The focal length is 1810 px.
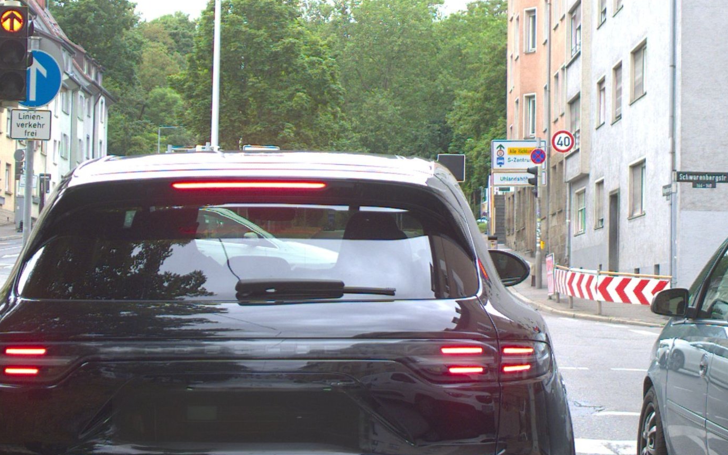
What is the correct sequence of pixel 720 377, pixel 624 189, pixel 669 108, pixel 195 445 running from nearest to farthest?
1. pixel 195 445
2. pixel 720 377
3. pixel 669 108
4. pixel 624 189

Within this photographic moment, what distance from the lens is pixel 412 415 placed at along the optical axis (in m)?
4.87

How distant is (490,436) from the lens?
496cm

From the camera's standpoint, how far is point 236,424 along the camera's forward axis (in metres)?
4.85

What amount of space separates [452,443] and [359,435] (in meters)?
0.26

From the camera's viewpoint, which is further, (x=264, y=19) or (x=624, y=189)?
(x=264, y=19)

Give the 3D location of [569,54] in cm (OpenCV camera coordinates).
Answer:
(679, -567, 5991)

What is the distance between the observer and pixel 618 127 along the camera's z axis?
4790 cm

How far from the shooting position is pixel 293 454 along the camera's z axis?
492cm

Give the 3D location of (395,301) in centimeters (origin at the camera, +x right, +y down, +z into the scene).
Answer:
(9, 21, 506)

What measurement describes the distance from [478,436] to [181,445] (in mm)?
800

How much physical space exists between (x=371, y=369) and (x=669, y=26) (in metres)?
36.1

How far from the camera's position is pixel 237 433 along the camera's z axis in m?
4.83

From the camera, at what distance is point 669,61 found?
1567 inches

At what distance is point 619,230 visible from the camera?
47.2 m

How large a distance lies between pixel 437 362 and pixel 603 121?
150 feet

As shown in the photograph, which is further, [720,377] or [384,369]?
[720,377]

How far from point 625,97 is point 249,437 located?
138 ft

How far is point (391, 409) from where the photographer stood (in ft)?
16.2

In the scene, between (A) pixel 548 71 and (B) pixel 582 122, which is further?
(A) pixel 548 71

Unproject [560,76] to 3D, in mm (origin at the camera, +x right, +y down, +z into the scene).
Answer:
(6763, -5149, 62481)

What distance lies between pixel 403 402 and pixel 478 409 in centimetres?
20

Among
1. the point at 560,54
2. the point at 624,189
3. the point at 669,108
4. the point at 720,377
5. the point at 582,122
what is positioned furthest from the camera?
the point at 560,54
